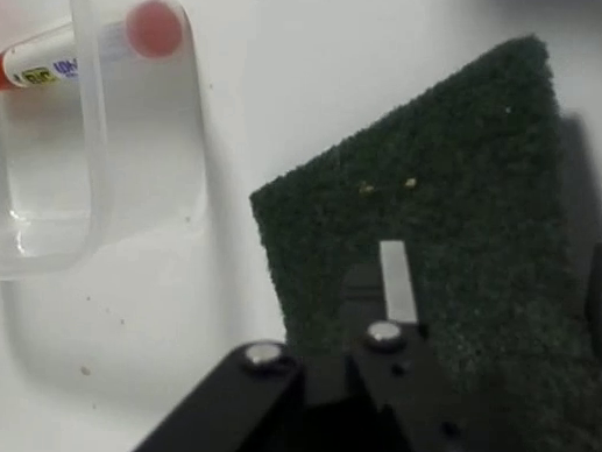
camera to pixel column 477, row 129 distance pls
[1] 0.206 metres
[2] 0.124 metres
[1] 0.206 metres
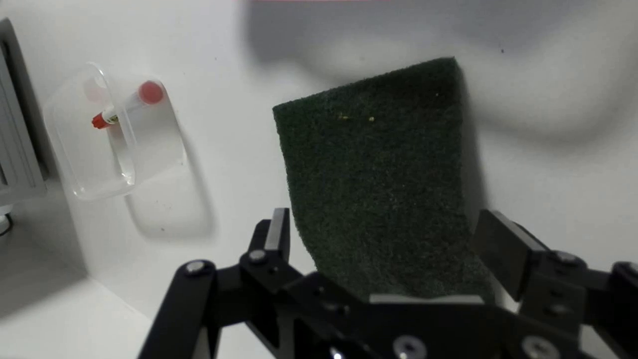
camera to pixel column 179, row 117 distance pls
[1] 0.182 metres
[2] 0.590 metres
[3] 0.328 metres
[3] 0.328 metres
